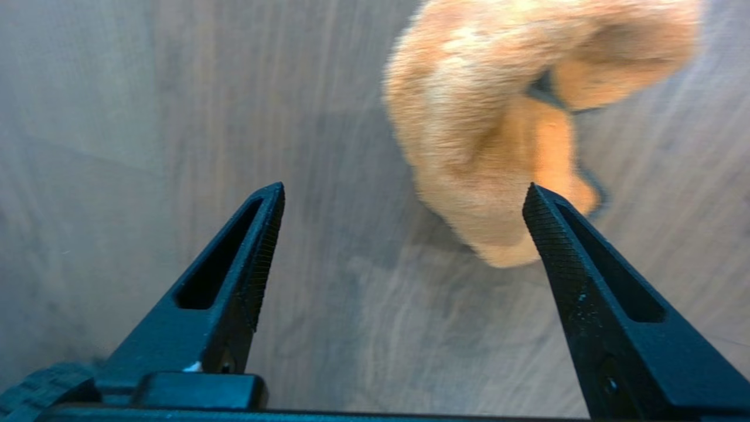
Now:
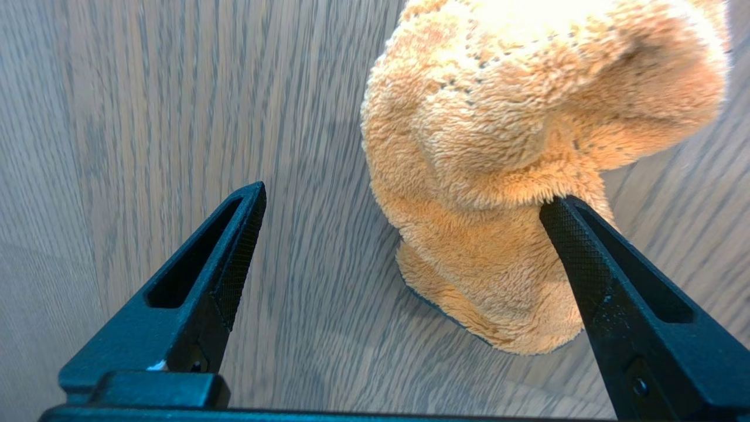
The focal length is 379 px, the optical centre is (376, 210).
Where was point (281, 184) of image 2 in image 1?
[332, 96]
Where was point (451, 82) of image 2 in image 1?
moved
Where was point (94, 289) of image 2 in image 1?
[165, 198]
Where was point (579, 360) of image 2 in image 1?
hidden
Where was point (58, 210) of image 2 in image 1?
[139, 125]
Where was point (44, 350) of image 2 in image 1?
[121, 255]
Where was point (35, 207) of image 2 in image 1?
[120, 123]
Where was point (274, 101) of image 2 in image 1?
[329, 19]
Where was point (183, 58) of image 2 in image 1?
out of view
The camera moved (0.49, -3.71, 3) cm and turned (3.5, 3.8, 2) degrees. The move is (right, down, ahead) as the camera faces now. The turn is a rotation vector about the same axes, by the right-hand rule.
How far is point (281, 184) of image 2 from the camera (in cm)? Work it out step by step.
Same point in image 1: (332, 96)
Lens distortion: small
Corrected for the turn = (332, 96) rotated by (-3.5, -3.8, -2) degrees = (304, 122)
Shift in y = 122 - 184 = -62 px
Pixels from centre = 122 - 210 = -88 px
Depth = (focal length · move down - pixels from centre · move ahead) / shift = (379 · (-3.71) - (-88) · 3) / (-62) = (-1406.09 - (-264)) / (-62) = -1142.09 / (-62) = 18.4 cm
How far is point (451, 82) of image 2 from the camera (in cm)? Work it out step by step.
Same point in image 1: it moved, so can't triangulate
Estimated depth ≈ 9.7 cm
